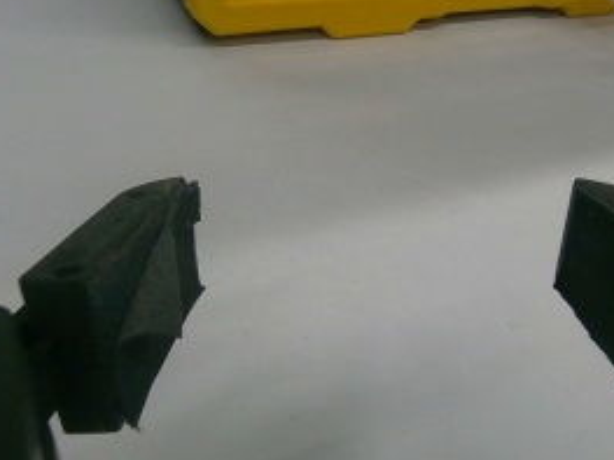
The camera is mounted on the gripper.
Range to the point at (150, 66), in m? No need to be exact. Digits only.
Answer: 0.25
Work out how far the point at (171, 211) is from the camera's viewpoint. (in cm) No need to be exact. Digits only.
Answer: 10
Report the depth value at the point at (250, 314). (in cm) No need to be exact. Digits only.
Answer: 16
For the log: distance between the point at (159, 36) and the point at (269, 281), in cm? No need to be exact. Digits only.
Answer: 17
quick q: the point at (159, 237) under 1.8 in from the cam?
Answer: No
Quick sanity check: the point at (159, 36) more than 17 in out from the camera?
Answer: No
